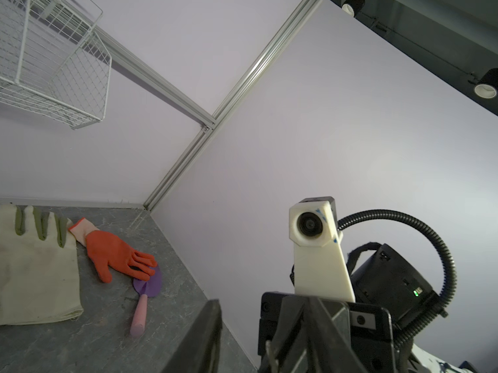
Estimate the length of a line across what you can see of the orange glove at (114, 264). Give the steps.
Physical span ≈ 10.4 cm
Edges: (104, 282), (126, 243)
Span in pixels = √((126 - 104)² + (282 - 243)²) = 45 px
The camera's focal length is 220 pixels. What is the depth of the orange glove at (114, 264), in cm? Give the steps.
Depth = focal length · physical span / span in pixels = 220 · 10.4 / 45 = 50.8 cm
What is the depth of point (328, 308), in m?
0.155
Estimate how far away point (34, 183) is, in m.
0.517
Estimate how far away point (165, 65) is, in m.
0.552
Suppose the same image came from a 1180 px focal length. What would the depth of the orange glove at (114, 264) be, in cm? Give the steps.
Depth = focal length · physical span / span in pixels = 1180 · 10.4 / 45 = 272.7 cm
